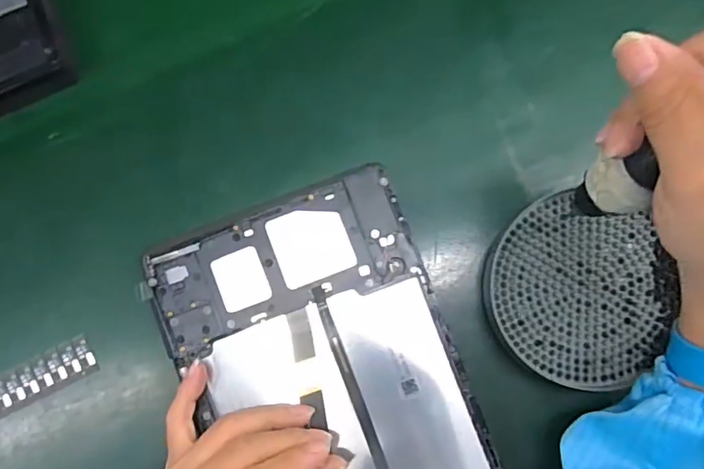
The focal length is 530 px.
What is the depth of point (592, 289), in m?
0.311
